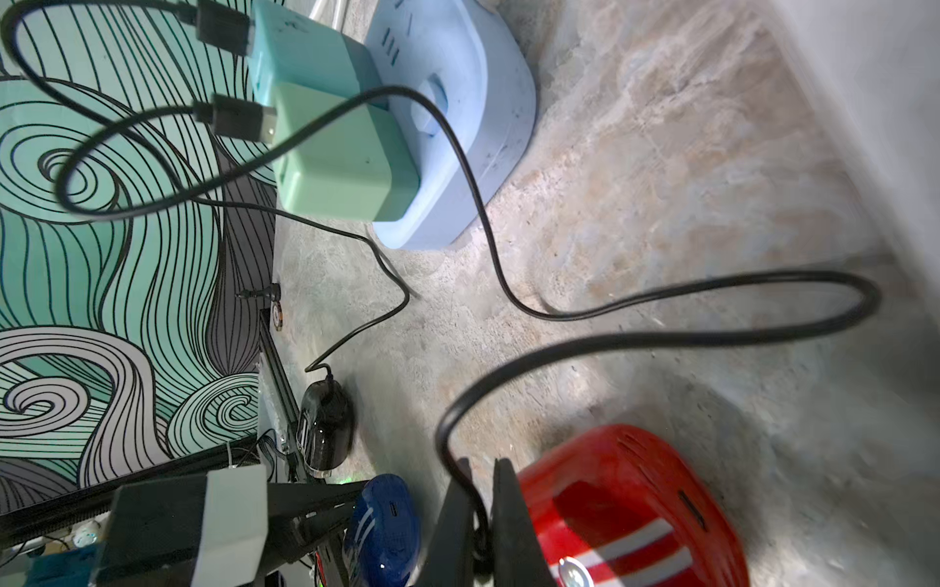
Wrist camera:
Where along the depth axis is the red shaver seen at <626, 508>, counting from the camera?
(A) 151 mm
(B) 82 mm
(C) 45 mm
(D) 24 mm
B
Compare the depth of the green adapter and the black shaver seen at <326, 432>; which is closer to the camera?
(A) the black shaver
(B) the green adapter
B
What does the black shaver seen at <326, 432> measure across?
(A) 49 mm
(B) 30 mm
A
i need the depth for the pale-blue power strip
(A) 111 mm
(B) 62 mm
A
